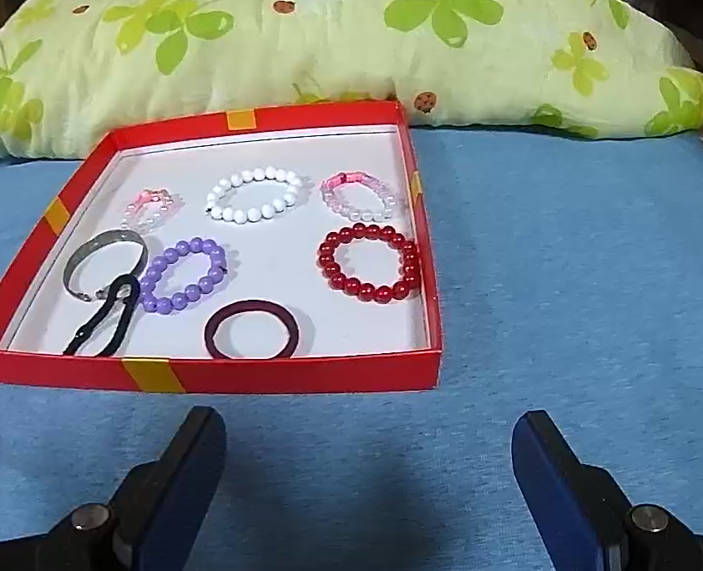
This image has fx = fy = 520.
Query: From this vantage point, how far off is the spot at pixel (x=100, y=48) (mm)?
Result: 398 mm.
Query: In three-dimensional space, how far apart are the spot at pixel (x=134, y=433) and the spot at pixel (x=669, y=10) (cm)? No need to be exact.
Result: 117 cm.
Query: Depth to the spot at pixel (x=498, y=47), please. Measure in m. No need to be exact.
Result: 0.39 m.
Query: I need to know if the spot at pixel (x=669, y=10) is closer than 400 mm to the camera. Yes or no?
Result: No.
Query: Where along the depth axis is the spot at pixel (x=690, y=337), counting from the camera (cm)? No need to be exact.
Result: 25 cm.
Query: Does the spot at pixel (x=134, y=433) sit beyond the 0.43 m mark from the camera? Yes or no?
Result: No.
